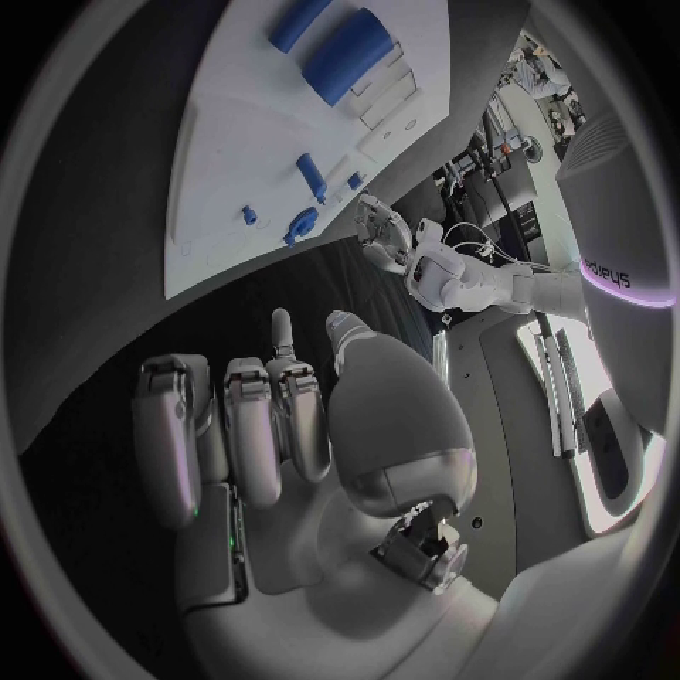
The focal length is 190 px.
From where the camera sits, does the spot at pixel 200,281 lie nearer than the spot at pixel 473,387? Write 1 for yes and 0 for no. 1
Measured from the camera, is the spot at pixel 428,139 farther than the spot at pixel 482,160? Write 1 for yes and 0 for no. 0
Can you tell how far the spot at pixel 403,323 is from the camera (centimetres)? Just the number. 200.5
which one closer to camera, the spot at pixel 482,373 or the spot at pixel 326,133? spot at pixel 326,133
